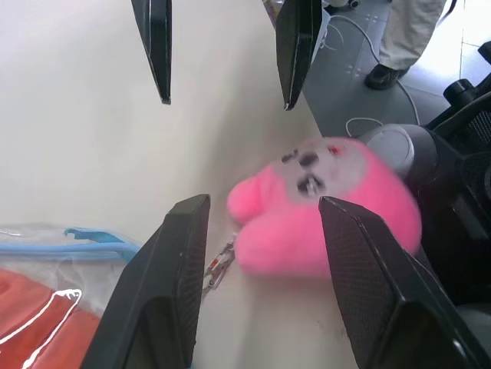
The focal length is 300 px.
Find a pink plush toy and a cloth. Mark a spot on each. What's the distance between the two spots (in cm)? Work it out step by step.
Pink plush toy: pixel (280, 241), depth ≈ 15.7 cm
Cloth: pixel (413, 18), depth ≈ 102.8 cm
Gap in the image plane ≈ 82.4 cm
Depth gap = 102.8 − 15.7 = 87.1 cm
Total distance = √(gap in the image plane² + depth gap²) = √(82.4² + 87.1²) = 119.9 cm
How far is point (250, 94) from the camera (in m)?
0.247
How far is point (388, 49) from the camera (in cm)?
114.2
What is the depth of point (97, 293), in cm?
15.8
